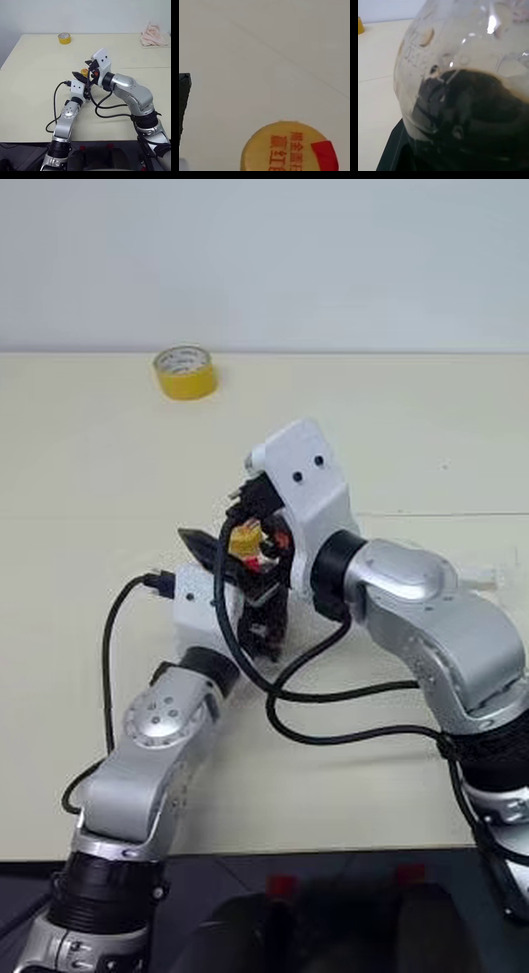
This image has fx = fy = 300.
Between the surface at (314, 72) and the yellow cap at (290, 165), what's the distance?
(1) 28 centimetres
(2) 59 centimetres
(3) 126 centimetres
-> 1
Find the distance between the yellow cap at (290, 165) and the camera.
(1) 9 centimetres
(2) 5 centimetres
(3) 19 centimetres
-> 1
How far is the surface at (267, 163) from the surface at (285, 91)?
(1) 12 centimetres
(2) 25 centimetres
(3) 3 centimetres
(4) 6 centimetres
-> 2
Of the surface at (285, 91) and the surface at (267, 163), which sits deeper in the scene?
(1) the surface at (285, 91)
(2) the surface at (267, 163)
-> 1
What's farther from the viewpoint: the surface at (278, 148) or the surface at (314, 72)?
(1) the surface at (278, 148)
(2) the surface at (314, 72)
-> 2
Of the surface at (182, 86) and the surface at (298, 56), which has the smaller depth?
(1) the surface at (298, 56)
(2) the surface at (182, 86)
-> 2
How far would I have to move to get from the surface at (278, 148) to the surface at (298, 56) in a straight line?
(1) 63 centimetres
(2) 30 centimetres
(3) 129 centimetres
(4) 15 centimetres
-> 2
